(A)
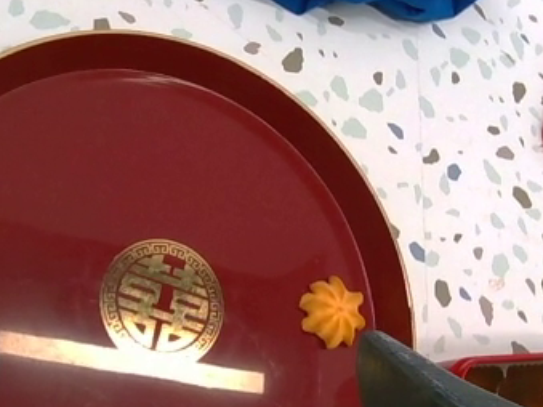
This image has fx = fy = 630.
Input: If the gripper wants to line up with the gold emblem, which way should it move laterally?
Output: Left.
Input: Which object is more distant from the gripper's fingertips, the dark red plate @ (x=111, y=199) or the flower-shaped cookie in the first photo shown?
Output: The flower-shaped cookie.
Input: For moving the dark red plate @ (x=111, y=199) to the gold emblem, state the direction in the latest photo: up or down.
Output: Down.
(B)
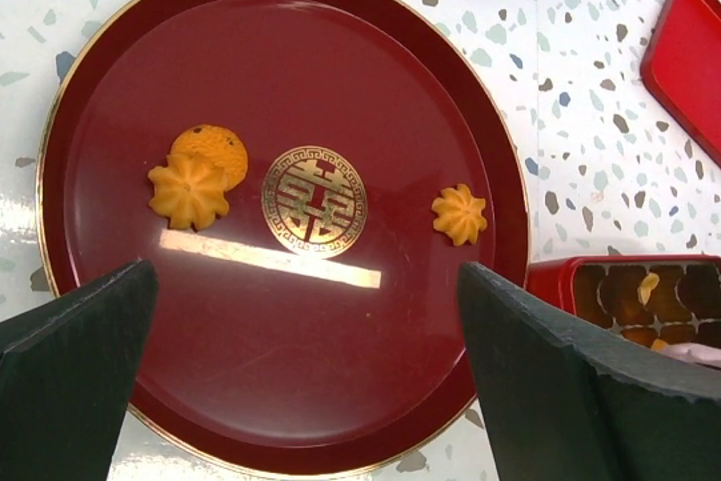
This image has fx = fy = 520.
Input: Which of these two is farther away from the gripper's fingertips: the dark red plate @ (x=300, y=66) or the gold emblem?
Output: The dark red plate.
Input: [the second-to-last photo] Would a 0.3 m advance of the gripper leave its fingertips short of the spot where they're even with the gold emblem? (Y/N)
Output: N.
